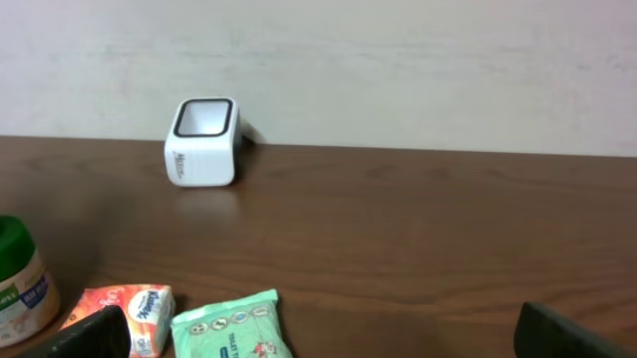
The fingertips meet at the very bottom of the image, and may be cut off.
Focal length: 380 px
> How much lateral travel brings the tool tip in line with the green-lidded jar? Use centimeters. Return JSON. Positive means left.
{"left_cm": 22.7}
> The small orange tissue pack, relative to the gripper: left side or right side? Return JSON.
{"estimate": "left"}
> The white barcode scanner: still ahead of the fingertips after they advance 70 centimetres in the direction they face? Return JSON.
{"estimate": false}
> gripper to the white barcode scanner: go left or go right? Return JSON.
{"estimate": "left"}
